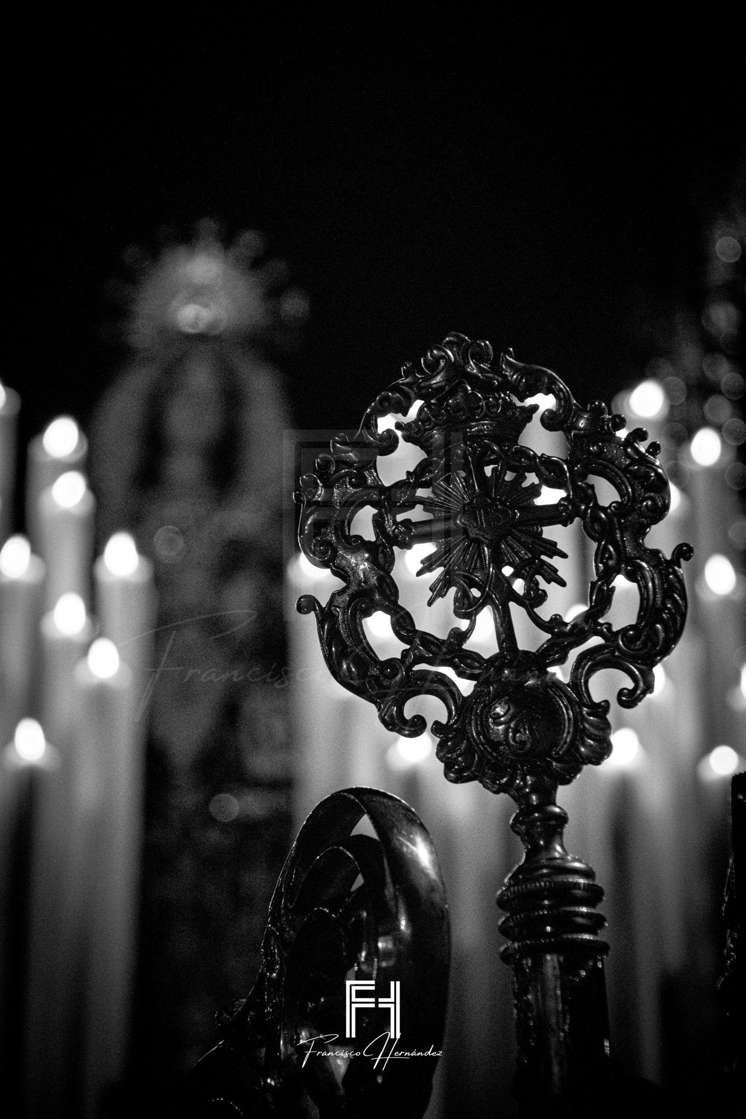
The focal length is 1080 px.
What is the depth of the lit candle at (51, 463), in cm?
269.3
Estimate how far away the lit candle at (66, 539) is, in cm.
270.5
